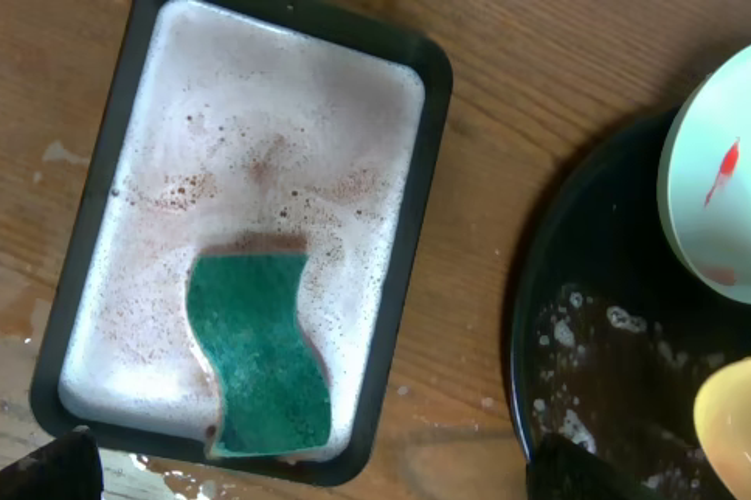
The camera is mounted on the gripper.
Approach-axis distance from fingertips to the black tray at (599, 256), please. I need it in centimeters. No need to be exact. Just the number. 25
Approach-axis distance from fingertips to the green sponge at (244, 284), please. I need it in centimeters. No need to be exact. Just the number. 19
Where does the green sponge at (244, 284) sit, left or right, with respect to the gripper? left
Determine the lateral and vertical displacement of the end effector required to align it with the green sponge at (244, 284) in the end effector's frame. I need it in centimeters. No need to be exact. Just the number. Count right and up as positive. [-4, -6]
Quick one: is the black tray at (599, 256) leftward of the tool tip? No.
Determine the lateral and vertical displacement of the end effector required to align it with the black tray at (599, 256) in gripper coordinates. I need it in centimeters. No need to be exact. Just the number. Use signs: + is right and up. [20, -7]
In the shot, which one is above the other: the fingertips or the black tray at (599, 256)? The black tray at (599, 256).
